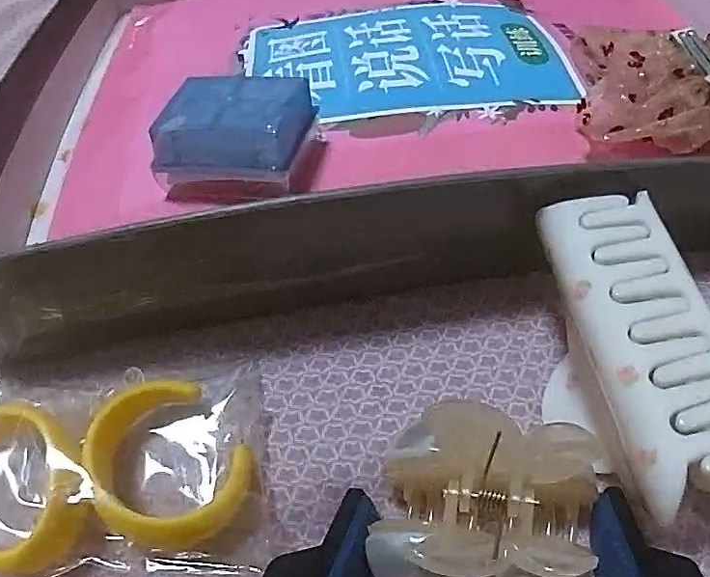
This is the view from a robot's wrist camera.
1. How far is the spot at pixel [201, 360] from me, looking through this camera?
The depth is 139 mm.
2. i need the depth for the tray at [250, 270]
Maybe 131 mm.
3. Estimate depth: the spot at pixel [466, 473].
The depth is 100 mm.
4. ok so the spot at pixel [532, 314] and the spot at pixel [494, 440], which one is further away from the camera in this shot
The spot at pixel [532, 314], by depth.
5. how far between the spot at pixel [651, 320] and the tray at [250, 270]
Roughly 84 mm in a straight line.
